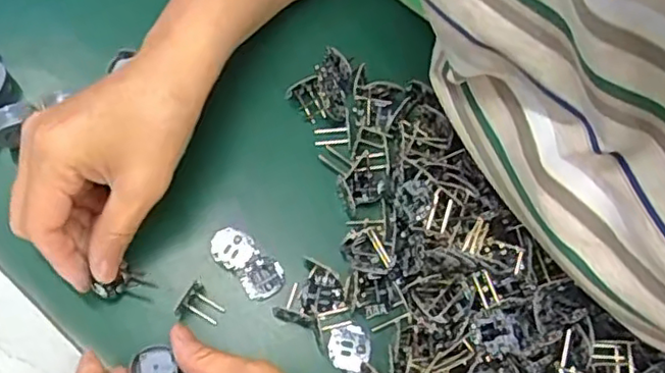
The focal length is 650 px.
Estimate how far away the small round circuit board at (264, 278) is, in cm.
37.0
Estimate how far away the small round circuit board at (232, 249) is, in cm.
37.6
